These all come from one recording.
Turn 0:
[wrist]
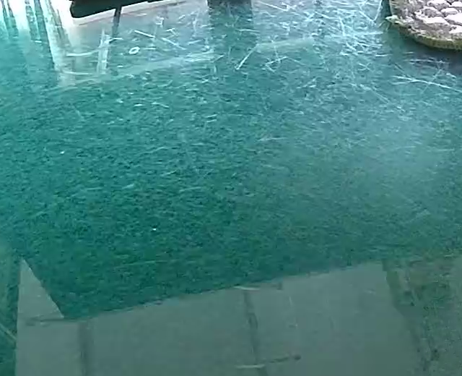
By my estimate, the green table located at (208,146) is 232 mm from the camera.
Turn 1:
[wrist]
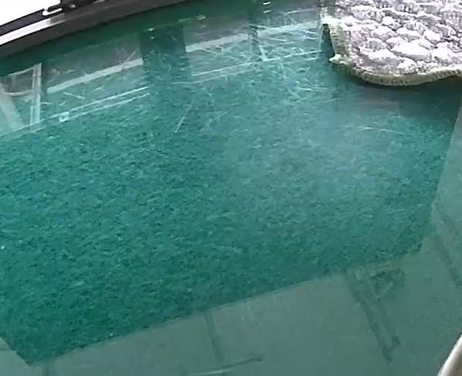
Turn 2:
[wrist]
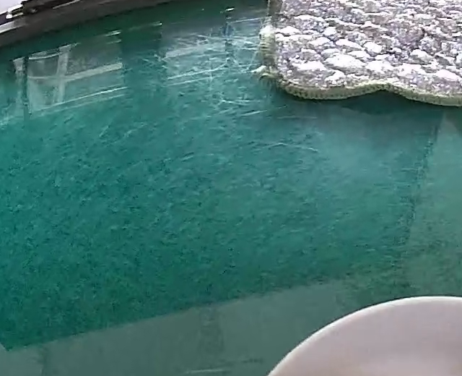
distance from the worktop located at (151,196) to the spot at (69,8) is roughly 163 mm
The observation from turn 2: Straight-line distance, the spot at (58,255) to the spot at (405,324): 149 mm.
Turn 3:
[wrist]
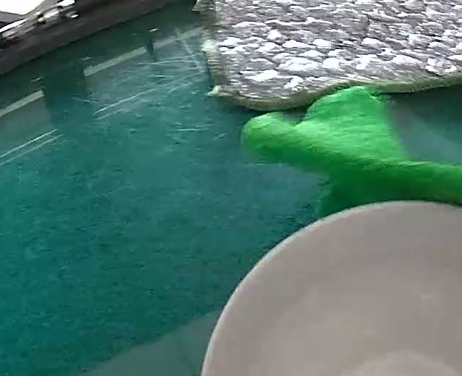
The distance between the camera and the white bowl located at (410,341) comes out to 125 mm.
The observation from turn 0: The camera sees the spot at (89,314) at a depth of 185 mm.
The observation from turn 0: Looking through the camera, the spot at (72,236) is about 209 mm away.
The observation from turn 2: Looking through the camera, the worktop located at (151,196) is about 230 mm away.
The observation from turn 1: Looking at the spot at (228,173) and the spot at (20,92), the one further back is the spot at (20,92).
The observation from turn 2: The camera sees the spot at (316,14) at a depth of 294 mm.
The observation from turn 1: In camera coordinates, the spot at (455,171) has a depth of 223 mm.
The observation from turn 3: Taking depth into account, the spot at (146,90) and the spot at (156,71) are 14 mm apart.
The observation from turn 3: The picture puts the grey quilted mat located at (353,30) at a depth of 272 mm.
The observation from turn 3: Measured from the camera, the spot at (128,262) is 207 mm away.
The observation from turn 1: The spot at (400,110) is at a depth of 249 mm.
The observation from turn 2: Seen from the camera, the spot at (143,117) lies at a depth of 261 mm.
